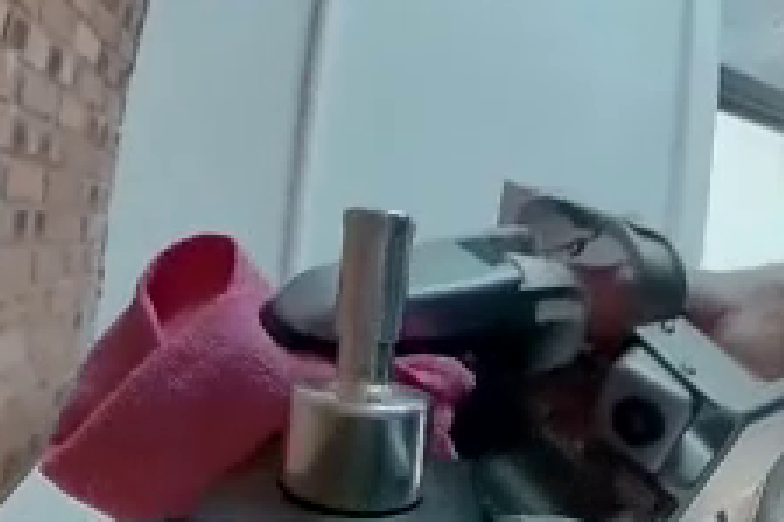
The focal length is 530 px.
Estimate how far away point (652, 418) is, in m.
0.15
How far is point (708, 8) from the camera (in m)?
1.19
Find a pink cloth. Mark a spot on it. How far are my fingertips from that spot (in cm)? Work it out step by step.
Where the fingertips would meet: pixel (410, 508), depth ≈ 11.0 cm
Pink cloth: pixel (183, 387), depth ≈ 13.3 cm
Ahead = object depth - fingertip depth = 13.3 - 11.0 = 2.3 cm
Right of the fingertips ≈ -5.8 cm
Down from the fingertips ≈ -2.1 cm
Straight-line distance = √(ahead² + right² + down²) = √(2.3² + (-5.8)² + (-2.1)²) = 6.6 cm
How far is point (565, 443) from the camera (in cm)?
18.0
